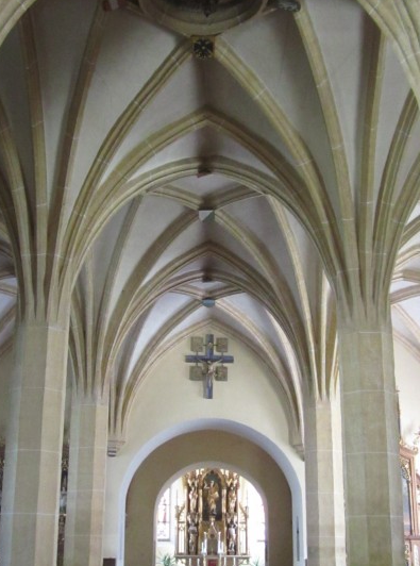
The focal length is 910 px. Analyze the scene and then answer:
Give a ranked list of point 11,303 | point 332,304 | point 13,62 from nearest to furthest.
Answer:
point 13,62, point 332,304, point 11,303

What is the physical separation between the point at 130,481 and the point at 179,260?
952 centimetres

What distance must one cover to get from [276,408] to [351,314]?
13.3 meters

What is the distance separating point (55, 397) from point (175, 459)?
17.3m

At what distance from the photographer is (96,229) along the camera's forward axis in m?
14.0

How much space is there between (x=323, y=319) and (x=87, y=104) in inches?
317

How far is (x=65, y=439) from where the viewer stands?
26747 mm

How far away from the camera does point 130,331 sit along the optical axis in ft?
78.7

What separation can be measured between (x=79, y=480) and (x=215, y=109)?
926 cm

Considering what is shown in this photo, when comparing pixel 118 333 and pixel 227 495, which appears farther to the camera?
pixel 227 495

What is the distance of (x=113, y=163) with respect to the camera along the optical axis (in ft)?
46.0

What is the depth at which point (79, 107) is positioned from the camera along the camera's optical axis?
1281cm

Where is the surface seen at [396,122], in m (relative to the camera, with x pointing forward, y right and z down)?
(12.87, 2.64, -2.27)

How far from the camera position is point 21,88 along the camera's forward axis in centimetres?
1266

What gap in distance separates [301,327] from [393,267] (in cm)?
637

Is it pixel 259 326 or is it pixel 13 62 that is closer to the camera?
pixel 13 62

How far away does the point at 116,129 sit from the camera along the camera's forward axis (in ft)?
44.7

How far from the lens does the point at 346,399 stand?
43.0 feet

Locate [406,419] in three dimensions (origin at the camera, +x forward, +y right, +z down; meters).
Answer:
(25.74, 5.53, 3.84)

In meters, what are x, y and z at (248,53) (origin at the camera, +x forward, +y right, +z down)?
(13.19, 0.56, -3.35)

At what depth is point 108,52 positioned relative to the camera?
42.4 ft

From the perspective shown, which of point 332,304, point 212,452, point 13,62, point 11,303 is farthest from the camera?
point 212,452

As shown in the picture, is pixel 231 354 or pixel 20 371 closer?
pixel 20 371
